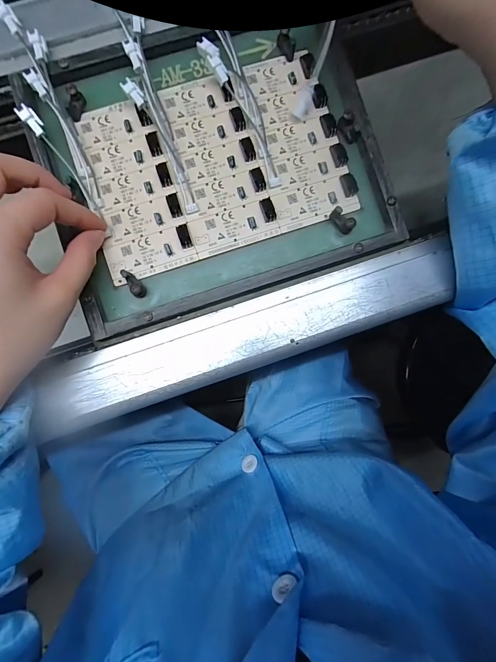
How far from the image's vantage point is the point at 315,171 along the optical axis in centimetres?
23.9

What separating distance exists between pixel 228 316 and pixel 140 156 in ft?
0.445

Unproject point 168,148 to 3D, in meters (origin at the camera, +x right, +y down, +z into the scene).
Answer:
(-0.058, -0.133, 0.228)

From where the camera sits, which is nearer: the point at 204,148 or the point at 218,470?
the point at 204,148

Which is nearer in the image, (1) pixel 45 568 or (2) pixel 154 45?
(2) pixel 154 45

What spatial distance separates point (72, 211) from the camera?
194 mm

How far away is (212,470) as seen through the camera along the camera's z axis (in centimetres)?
37.3

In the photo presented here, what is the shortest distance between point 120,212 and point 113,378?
121 millimetres

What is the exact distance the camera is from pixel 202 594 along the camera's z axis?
9.26 inches

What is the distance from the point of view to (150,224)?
0.232 m

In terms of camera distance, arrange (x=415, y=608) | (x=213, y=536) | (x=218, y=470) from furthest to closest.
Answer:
(x=218, y=470)
(x=213, y=536)
(x=415, y=608)

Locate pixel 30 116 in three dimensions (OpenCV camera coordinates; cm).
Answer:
(-14.7, -14.5, 21.2)

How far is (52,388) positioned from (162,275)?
111mm

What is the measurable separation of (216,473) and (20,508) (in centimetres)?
20.6

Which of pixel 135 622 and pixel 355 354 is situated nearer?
pixel 135 622

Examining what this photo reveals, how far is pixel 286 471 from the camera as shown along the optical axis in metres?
0.331

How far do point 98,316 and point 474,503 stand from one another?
317 mm

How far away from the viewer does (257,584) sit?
238 millimetres

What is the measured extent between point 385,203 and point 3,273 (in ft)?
0.809

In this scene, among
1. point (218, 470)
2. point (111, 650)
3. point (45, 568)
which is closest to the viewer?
point (111, 650)

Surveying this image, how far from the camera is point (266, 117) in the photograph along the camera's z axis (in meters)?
0.238

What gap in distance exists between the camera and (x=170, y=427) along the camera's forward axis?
19.52 inches

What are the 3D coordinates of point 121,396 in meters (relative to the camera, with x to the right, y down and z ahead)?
(-0.088, 0.046, 0.219)
